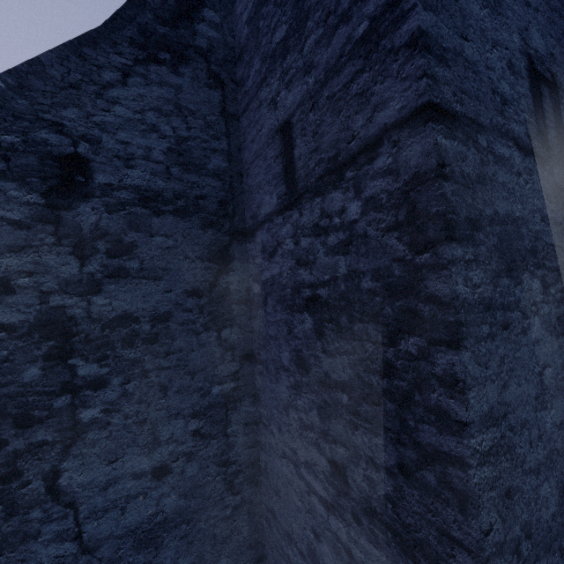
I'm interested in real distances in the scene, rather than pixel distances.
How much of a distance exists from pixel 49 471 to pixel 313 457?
2316 millimetres

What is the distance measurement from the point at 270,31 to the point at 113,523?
17.0 feet

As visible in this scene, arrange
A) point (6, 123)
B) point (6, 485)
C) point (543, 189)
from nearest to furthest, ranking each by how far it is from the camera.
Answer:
point (543, 189)
point (6, 485)
point (6, 123)

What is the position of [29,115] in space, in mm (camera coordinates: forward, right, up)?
(2684, -2403, 1581)

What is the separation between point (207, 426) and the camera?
3.16 meters

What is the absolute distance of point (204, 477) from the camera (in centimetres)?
308

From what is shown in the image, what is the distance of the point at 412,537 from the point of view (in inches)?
62.8

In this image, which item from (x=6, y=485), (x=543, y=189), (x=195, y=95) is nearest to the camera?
(x=543, y=189)

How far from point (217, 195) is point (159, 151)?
787mm

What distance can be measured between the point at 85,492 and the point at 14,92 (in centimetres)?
377

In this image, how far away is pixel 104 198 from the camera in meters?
2.92

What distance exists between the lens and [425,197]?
59.1 inches

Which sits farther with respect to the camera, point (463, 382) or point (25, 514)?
point (25, 514)

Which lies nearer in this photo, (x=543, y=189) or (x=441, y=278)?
(x=441, y=278)

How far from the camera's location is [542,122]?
2.26 metres

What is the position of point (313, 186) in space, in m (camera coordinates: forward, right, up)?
(2.37, 0.26, 0.80)

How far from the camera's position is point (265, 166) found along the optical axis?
314 cm

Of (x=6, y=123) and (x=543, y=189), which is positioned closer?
(x=543, y=189)

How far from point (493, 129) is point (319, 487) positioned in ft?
9.65

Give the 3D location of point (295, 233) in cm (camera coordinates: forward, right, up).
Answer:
(262, 13, 45)

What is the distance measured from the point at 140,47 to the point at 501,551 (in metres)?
5.20

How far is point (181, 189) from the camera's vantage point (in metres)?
3.31

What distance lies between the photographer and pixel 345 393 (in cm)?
207
